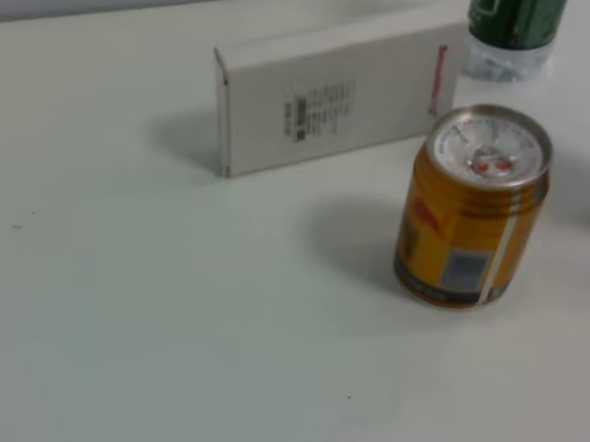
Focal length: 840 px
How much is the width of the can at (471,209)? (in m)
That'd be about 0.060 m.

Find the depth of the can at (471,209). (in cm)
It's 38.9 cm away.

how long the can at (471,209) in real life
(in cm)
10.2 cm.

